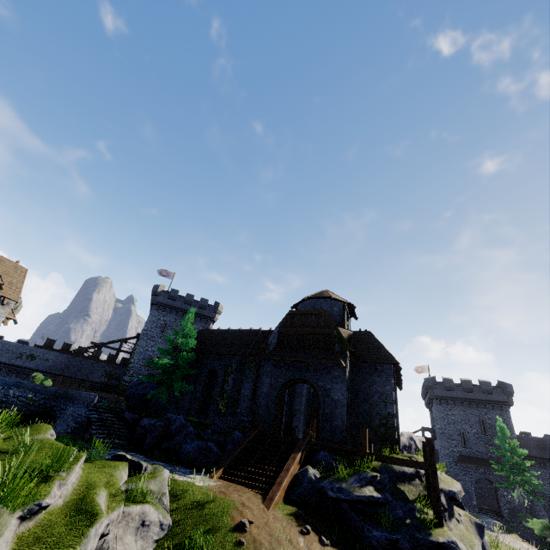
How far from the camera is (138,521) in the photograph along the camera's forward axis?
742 cm

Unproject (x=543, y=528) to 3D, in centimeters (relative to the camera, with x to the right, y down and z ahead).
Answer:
(2499, 2363, 2559)

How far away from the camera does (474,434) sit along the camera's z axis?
41.0m

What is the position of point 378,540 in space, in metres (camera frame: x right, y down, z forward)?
(3.86, 9.87, 10.24)

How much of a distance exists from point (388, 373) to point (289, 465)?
1104 centimetres

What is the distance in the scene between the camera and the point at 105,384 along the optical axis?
128 ft

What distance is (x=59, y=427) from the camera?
52.8 ft

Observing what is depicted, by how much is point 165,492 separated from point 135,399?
16117mm

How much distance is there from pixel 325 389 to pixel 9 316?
2452 centimetres

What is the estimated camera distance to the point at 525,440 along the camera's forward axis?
40.5m

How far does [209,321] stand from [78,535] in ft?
139

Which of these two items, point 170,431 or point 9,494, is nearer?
point 9,494

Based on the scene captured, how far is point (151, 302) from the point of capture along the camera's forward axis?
44.1 metres

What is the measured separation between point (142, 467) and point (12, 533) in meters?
4.84

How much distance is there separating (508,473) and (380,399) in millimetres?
26828

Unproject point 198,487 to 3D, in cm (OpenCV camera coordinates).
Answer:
(-282, 788, 1019)

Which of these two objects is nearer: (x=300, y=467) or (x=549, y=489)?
(x=300, y=467)

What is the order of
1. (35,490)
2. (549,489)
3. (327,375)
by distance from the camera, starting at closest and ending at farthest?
(35,490) < (327,375) < (549,489)

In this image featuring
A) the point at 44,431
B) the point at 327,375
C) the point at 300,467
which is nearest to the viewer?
the point at 44,431

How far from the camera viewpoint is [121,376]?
4016 centimetres

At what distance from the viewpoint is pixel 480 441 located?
40.4m

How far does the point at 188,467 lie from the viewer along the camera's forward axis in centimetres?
1342

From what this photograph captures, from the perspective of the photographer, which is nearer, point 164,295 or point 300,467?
point 300,467
